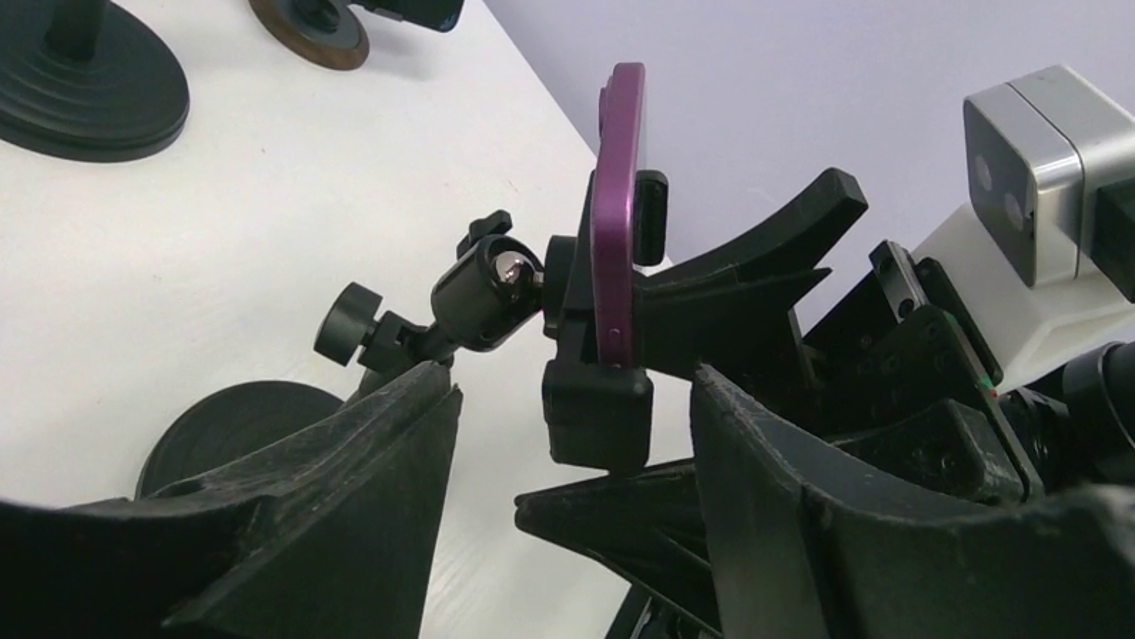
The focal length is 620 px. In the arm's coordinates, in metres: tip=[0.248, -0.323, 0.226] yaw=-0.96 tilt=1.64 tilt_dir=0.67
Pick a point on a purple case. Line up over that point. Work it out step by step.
Purple case: at (620, 97)
Spot straight below the gripper: (570, 372)
Error right in the picture ~ -0.026 m, after correcting for the viewing angle (in raw pixels, the point is right of the landing spot)
Error up in the picture ~ 0.038 m
Picture right, in the arm's axes = (cos(yaw), sin(yaw)) = (cos(-0.96), sin(-0.96)) = (0.574, -0.819)
Picture up, in the arm's axes = (-sin(yaw), cos(yaw)) = (0.819, 0.574)
Move = error right * picture right + error up * picture up = -0.026 * (0.574, -0.819) + 0.038 * (0.819, 0.574) = (0.016, 0.043) m
New position = tip + move = (0.248, -0.323) + (0.016, 0.043) = (0.264, -0.280) m
Distance to move = sqrt(0.016**2 + 0.043**2) = 0.046 m
Lined up before the move (within 0.02 m)? 0.046 >= 0.02, so no
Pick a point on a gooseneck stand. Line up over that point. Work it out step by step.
Gooseneck stand: at (84, 97)
Spot straight below the gripper: (570, 372)
Error right in the picture ~ -0.164 m
Error up in the picture ~ 0.194 m
Picture right, in the arm's axes = (cos(yaw), sin(yaw)) = (cos(-0.96), sin(-0.96)) = (0.574, -0.819)
Picture up, in the arm's axes = (-sin(yaw), cos(yaw)) = (0.819, 0.574)
Move = error right * picture right + error up * picture up = -0.164 * (0.574, -0.819) + 0.194 * (0.819, 0.574) = (0.065, 0.246) m
New position = tip + move = (0.248, -0.323) + (0.065, 0.246) = (0.313, -0.077) m
Distance to move = sqrt(0.065**2 + 0.246**2) = 0.254 m
Lined up before the move (within 0.02 m)? 0.254 >= 0.02, so no
